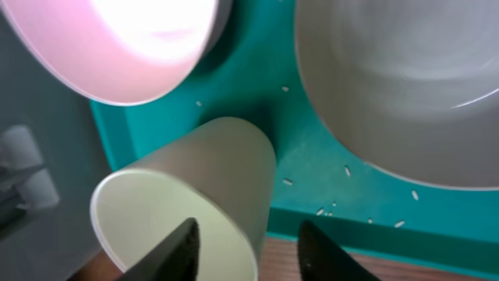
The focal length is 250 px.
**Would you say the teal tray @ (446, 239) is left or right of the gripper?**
right

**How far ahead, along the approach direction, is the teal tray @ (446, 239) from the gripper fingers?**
4.6 centimeters

